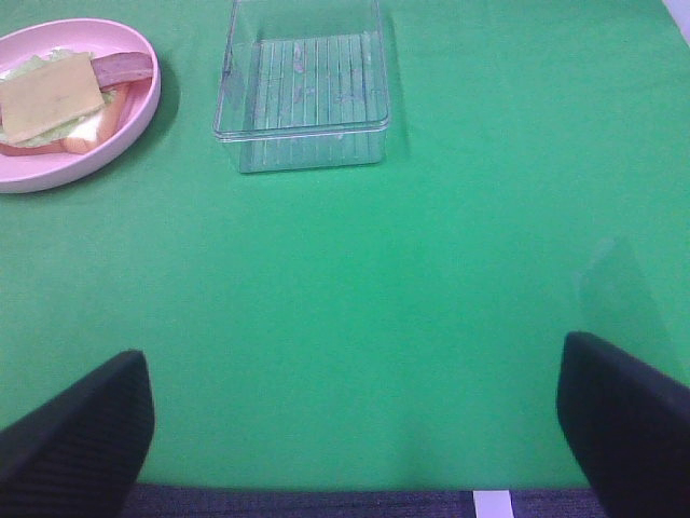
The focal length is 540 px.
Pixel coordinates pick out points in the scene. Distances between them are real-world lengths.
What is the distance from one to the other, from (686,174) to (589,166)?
0.221 feet

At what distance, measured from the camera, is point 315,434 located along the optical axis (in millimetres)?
320

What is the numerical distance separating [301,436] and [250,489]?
39mm

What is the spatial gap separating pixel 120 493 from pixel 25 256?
366mm

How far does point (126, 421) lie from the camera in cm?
10.8

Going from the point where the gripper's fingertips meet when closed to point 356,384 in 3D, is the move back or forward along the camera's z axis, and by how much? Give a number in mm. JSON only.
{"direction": "forward", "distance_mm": 214}

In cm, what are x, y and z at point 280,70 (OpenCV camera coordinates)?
(-6.1, -15.8, 50.8)

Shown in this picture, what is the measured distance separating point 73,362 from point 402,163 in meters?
0.277

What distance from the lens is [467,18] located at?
533 mm

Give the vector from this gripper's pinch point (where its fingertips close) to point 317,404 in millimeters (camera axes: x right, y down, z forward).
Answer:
(-17, 69, 210)

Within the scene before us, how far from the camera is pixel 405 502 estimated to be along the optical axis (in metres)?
0.299

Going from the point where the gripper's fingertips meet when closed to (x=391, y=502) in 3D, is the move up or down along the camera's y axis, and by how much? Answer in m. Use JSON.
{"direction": "down", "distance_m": 0.114}

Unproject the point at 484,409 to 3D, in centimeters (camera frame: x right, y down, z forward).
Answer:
(8.2, 10.1, 32.0)

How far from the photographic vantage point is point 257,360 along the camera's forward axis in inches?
13.73

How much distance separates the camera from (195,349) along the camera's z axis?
14.06 inches

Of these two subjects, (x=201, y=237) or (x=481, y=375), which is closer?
(x=481, y=375)

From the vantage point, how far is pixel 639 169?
16.15 inches

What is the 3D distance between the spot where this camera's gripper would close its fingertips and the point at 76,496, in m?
0.055

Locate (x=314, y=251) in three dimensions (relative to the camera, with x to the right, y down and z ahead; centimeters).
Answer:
(-2.3, 0.9, 39.2)

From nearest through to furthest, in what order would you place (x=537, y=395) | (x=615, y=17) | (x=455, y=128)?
(x=537, y=395) → (x=455, y=128) → (x=615, y=17)

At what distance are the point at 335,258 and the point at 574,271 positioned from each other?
16.3cm

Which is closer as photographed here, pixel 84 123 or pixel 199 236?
pixel 199 236

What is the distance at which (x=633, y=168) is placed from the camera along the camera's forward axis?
1.350 feet

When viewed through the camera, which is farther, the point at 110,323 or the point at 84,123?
the point at 84,123

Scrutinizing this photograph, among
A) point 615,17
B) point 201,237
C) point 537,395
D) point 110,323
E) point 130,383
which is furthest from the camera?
point 615,17

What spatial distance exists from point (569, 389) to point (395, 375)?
22.7cm

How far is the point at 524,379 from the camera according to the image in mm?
328
